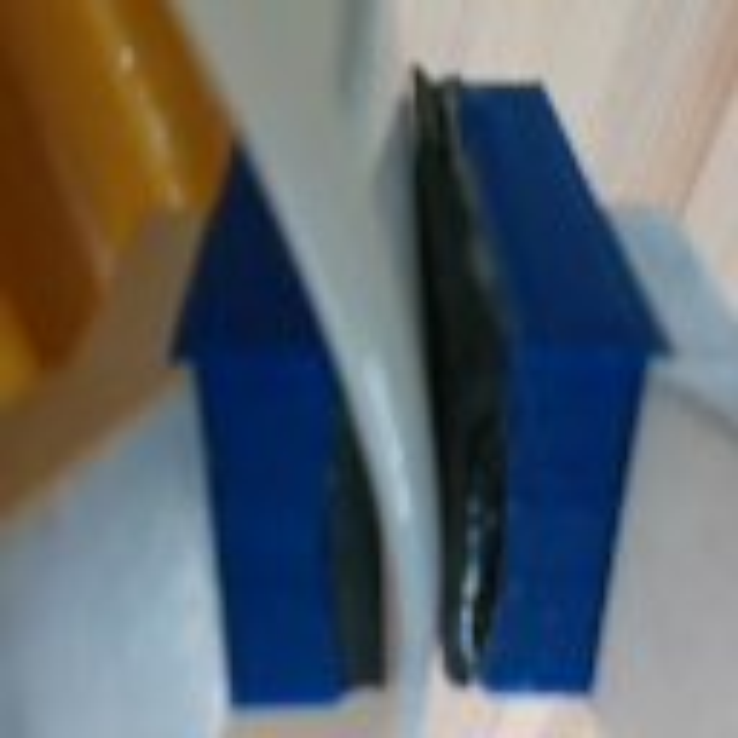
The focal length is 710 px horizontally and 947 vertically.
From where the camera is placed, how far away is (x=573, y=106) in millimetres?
339

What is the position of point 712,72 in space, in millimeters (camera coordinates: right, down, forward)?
(160, -103, 336)

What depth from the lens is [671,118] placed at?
34.5 cm

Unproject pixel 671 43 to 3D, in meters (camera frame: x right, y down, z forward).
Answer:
(0.137, -0.111, 0.327)

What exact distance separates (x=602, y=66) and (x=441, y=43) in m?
0.076

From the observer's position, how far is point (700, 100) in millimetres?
342

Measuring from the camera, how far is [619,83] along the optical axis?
33.4 cm

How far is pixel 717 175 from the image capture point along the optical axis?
0.361 m

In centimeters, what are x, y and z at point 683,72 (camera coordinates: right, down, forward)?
(14.6, -10.3, 33.4)

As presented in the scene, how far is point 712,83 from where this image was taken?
338mm

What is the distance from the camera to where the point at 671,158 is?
355 millimetres

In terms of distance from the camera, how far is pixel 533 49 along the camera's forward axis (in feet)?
1.062

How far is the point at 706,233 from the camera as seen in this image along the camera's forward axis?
0.376 metres
